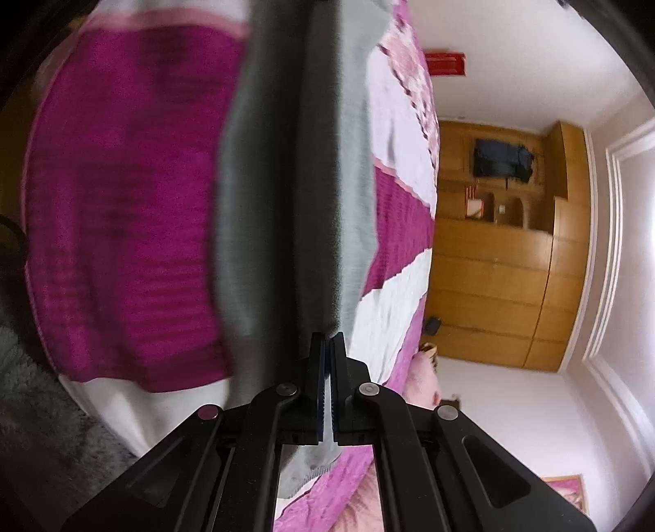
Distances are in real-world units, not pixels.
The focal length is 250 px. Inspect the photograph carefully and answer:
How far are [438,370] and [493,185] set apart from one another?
7.915ft

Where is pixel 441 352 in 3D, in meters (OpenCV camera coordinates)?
(1.395, 0.951, 2.757)

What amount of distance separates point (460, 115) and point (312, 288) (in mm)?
3648

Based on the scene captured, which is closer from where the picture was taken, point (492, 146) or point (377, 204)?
point (377, 204)

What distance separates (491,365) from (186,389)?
333.0 centimetres

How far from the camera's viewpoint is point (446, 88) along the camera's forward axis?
1.935m

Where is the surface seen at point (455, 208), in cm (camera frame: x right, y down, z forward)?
(148.4, -77.5, 257.2)

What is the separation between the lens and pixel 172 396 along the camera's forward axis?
0.092 m

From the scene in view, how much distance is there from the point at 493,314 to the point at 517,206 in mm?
1448

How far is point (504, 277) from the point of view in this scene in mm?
2306

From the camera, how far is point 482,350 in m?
2.517

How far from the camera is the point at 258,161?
11.3 cm

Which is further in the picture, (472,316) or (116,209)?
(472,316)

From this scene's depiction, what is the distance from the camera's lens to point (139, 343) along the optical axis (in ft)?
0.253

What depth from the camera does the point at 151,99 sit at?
6.1 cm

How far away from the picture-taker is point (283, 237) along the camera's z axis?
0.136 m

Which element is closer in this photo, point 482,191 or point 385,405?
point 385,405
